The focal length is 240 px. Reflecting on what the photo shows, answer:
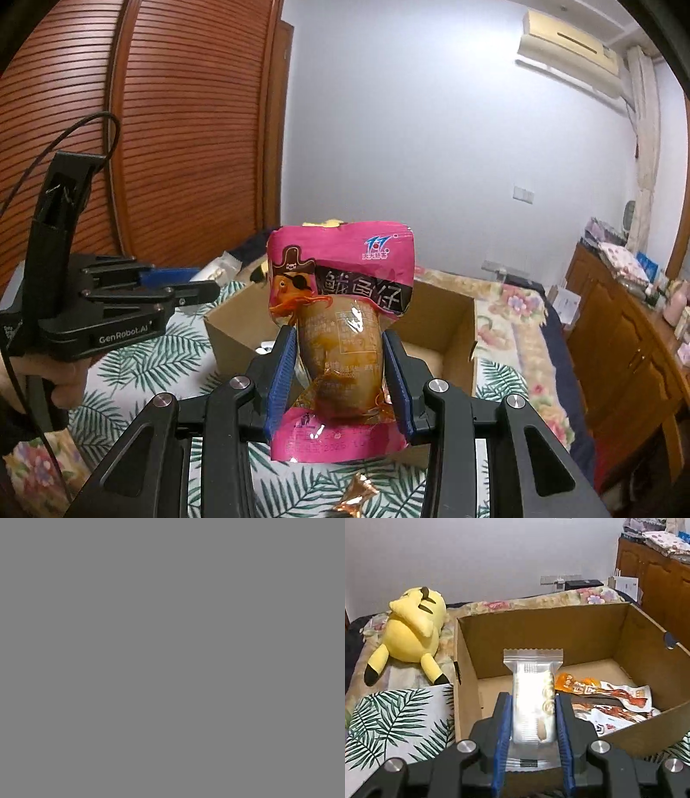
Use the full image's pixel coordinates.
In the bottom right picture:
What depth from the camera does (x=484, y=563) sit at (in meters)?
1.838

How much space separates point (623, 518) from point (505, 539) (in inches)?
44.25

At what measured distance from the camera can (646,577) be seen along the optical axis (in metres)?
1.692

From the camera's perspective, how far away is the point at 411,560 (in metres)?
1.675

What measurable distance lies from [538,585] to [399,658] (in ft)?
5.056

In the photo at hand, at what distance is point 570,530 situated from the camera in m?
1.804

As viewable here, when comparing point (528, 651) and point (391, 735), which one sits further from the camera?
point (391, 735)

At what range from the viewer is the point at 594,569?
2076mm

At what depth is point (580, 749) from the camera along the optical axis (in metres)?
0.080

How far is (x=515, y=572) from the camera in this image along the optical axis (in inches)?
76.69

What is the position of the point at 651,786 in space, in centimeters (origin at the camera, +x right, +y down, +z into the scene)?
(4.3, 4.4, 6.3)

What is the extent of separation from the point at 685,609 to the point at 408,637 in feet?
5.390

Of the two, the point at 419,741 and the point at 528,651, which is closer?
the point at 528,651

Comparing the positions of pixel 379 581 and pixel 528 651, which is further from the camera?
pixel 379 581

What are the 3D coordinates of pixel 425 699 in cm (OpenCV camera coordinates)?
(-15.4, 7.0, 38.4)

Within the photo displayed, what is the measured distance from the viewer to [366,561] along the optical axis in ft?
5.138

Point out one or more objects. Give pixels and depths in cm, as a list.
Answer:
- leaf-patterned cloth (396, 712): 35.7 cm
- open cardboard box (668, 653): 31.2 cm
- yellow plush toy (412, 629): 79.2 cm
- white pastry (532, 696): 11.8 cm

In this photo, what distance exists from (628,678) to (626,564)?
1891 mm
